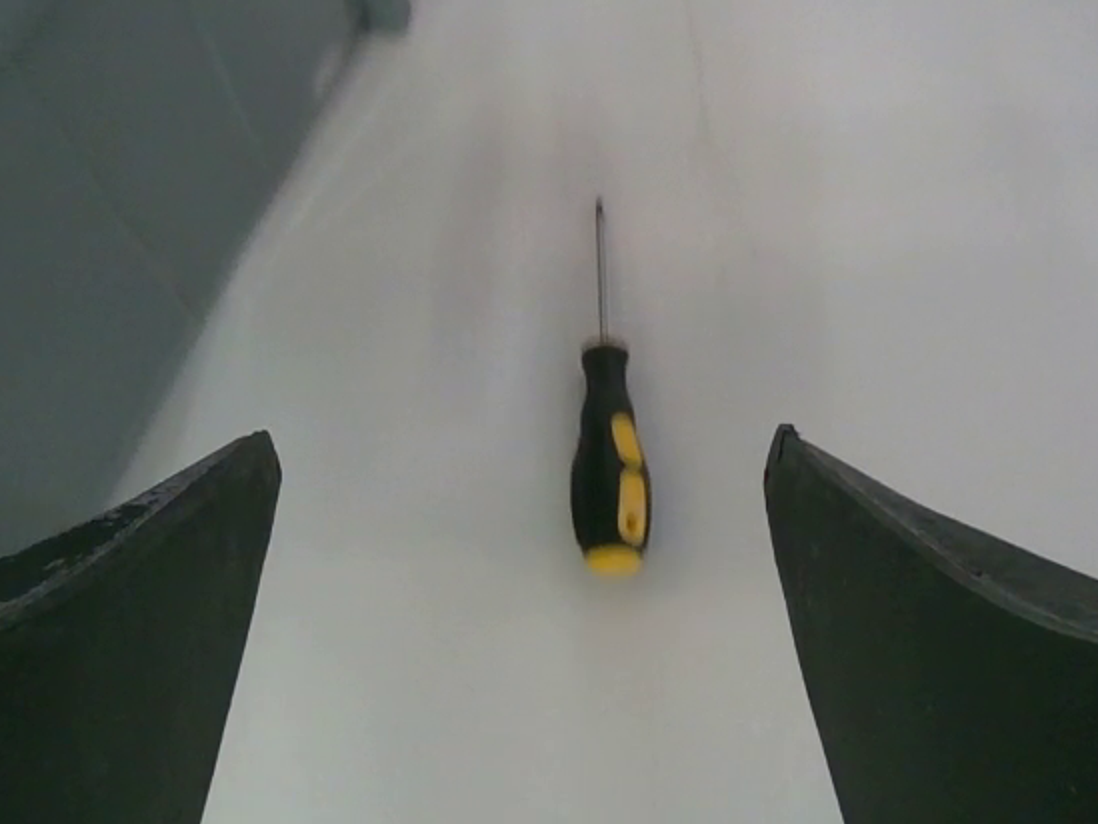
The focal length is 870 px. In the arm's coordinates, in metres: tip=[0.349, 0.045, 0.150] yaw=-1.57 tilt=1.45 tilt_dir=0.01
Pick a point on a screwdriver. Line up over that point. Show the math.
Screwdriver: at (611, 475)
Where the gripper would land: (552, 650)
Error right in the image: about 0.020 m
Error up in the image: about 0.049 m
Image right, in the arm's axes = (cos(yaw), sin(yaw)) = (cos(-1.57), sin(-1.57)) = (0.001, -1.000)
Image up, in the arm's axes = (-sin(yaw), cos(yaw)) = (1.000, 0.001)
Move = error right * image right + error up * image up = 0.020 * (0.001, -1.000) + 0.049 * (1.000, 0.001) = (0.049, -0.020) m
New position = tip + move = (0.349, 0.045) + (0.049, -0.020) = (0.398, 0.025) m
Distance to move = sqrt(0.049^2 + (-0.020)^2) = 0.053 m
Lined up to begin with (within 0.02 m)? 0.053 >= 0.02, so no
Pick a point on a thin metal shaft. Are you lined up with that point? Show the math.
Thin metal shaft: at (599, 199)
Where the gripper would land: (552, 650)
Error right in the image: about 0.023 m
Error up in the image: about 0.183 m
Image right, in the arm's axes = (cos(yaw), sin(yaw)) = (cos(-1.57), sin(-1.57)) = (0.001, -1.000)
Image up, in the arm's axes = (-sin(yaw), cos(yaw)) = (1.000, 0.001)
Move = error right * image right + error up * image up = 0.023 * (0.001, -1.000) + 0.183 * (1.000, 0.001) = (0.183, -0.023) m
New position = tip + move = (0.349, 0.045) + (0.183, -0.023) = (0.532, 0.022) m
Distance to move = sqrt(0.183^2 + (-0.023)^2) = 0.184 m
Lined up (within 0.02 m)? 0.184 >= 0.02, so no
